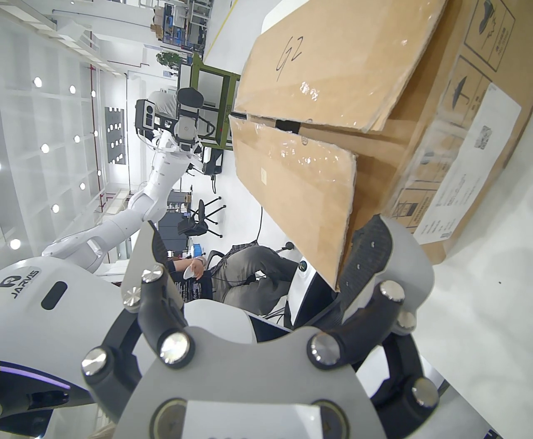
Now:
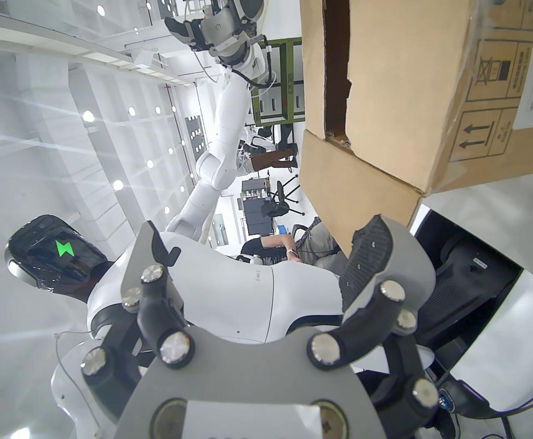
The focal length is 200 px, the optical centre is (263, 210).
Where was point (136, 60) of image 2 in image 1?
[62, 30]
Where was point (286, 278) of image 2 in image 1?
[195, 320]
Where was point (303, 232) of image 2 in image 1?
[219, 259]
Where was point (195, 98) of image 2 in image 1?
[123, 90]
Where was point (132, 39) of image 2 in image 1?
[64, 7]
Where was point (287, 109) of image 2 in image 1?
[221, 135]
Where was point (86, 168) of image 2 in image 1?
out of view
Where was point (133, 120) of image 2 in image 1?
[36, 92]
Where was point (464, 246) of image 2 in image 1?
hidden
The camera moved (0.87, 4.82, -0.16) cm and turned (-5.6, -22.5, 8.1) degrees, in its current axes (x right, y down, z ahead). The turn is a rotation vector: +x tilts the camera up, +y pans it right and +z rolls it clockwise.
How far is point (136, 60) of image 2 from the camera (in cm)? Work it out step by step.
Same point in image 1: (62, 30)
Lens distortion: too large to triangulate
Depth ≈ 481.4 cm
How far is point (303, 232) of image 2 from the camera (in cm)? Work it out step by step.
Same point in image 1: (219, 259)
Lens distortion: small
Corrected for the turn = (219, 259) rotated by (5.6, 22.5, -8.1) degrees = (304, 238)
Parallax in y = 238 - 232 = 6 px, too small to triangulate
Depth ≈ 143.5 cm
